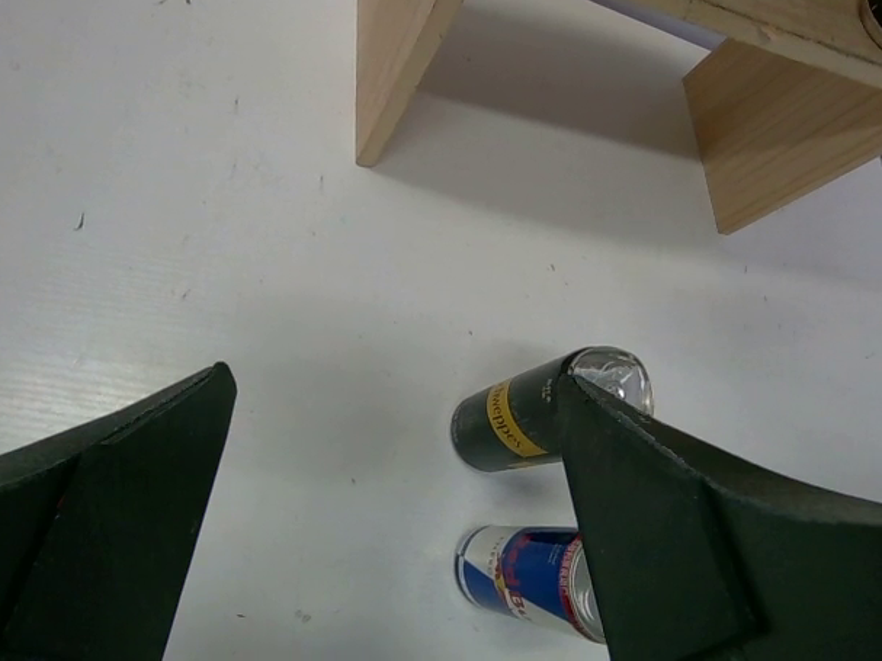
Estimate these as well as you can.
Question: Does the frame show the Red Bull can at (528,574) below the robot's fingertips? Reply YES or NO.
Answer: YES.

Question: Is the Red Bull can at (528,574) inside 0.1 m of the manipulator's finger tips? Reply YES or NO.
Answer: NO

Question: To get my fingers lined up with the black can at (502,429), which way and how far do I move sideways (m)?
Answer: 0.056 m to the right, more or less.

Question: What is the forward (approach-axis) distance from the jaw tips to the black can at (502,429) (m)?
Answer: Something like 0.081 m.

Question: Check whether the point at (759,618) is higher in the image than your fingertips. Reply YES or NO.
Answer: NO.

